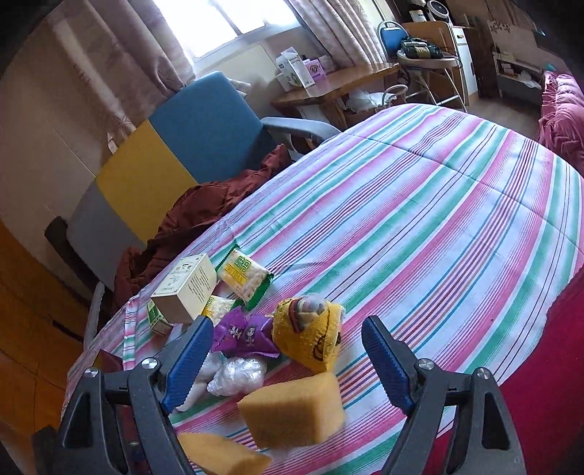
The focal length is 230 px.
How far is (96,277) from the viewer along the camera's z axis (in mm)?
877

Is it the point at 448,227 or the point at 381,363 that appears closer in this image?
the point at 381,363

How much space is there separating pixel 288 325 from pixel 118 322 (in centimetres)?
54.4

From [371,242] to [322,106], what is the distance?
2.381 feet

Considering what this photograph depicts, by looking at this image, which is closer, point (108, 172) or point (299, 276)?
point (299, 276)

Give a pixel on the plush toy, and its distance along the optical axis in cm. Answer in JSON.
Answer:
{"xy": [308, 338], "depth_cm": 18.0}

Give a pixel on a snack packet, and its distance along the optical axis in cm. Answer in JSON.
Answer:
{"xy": [245, 276], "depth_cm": 29.5}

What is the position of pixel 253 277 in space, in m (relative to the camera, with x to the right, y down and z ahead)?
(-0.044, 0.029, 0.287)

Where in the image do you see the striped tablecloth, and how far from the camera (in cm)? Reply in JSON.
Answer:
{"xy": [420, 205], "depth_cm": 24.5}

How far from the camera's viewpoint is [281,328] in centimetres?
19.3

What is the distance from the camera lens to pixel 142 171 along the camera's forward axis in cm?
76.8

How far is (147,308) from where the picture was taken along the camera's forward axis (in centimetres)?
35.1

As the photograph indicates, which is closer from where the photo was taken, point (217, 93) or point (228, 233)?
point (228, 233)

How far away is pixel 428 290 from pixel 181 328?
0.347 m

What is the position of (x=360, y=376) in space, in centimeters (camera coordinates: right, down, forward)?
(6.5, 10.6, 17.0)

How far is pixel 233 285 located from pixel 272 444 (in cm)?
21.0

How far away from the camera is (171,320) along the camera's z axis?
0.268 m

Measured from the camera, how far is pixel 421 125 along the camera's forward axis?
340mm

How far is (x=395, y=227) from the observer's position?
24.7 centimetres

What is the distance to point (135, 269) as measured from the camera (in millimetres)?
594

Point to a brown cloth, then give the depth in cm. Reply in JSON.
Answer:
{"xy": [204, 208], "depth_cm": 54.5}
